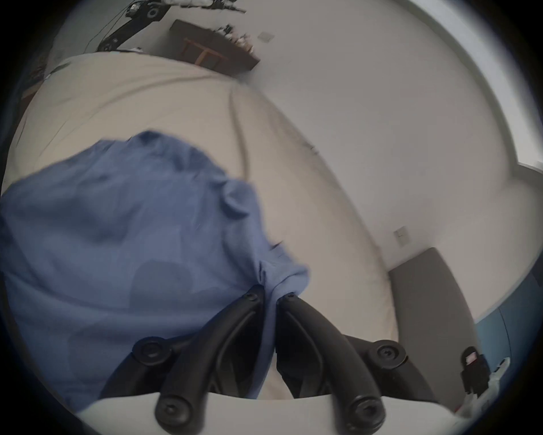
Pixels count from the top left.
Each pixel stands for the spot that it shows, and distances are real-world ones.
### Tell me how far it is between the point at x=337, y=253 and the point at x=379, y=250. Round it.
~0.98m

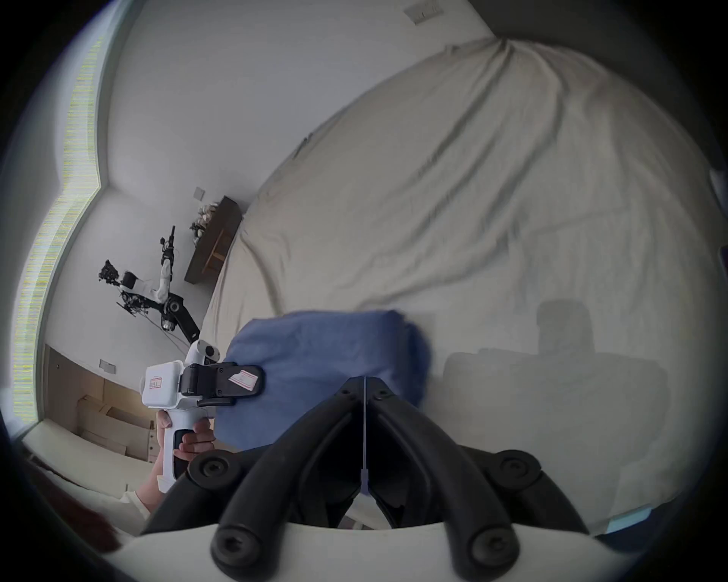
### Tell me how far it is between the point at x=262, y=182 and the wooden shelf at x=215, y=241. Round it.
~0.62m

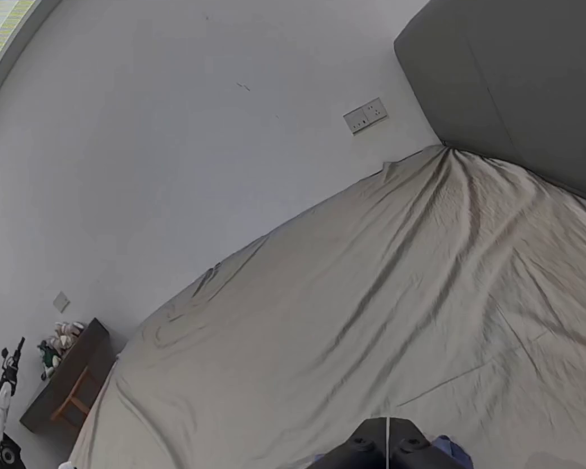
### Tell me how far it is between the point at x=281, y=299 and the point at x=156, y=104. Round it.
~1.18m

